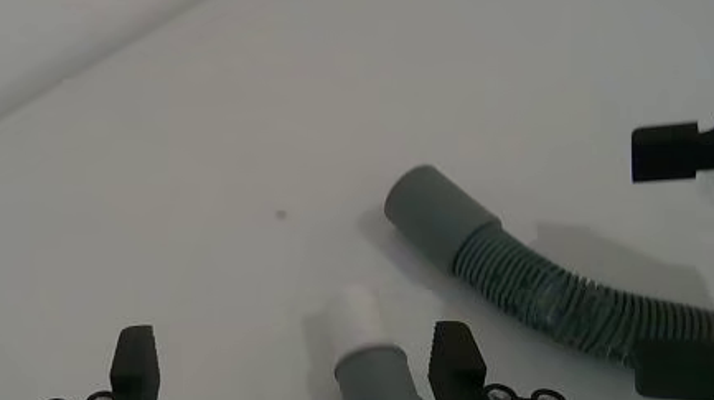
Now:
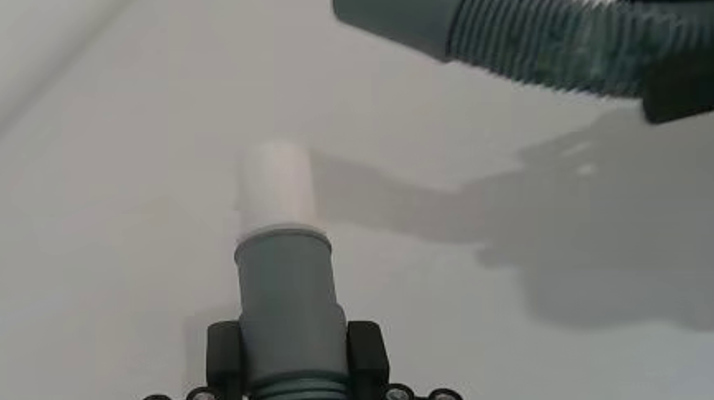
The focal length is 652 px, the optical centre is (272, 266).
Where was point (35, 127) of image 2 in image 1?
[141, 159]
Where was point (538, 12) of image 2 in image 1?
moved
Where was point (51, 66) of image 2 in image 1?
[163, 107]
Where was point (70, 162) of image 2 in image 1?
[169, 196]
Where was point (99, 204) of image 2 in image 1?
[190, 239]
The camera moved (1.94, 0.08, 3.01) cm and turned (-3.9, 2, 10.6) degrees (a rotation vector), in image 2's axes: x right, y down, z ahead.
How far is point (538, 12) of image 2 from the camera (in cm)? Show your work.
In image 1: it moved, so can't triangulate
Estimated depth ≈ 14.1 cm
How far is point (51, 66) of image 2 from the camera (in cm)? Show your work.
In image 1: (163, 107)
Lens distortion: small
Without the rotation = (163, 107) rotated by (3.9, -2, -10.6) degrees = (105, 84)
Disparity in x = 105 − 51 = 54 px
Pixels from centre = 105 − 272 = -167 px
Depth = (focal length × move right − pixels from centre × move ahead) / disparity = (652 × 1.94 − (-167) × 3.01) / 54 = (1264.88 − (-502.67)) / 54 = 1767.55 / 54 = 32.7 cm
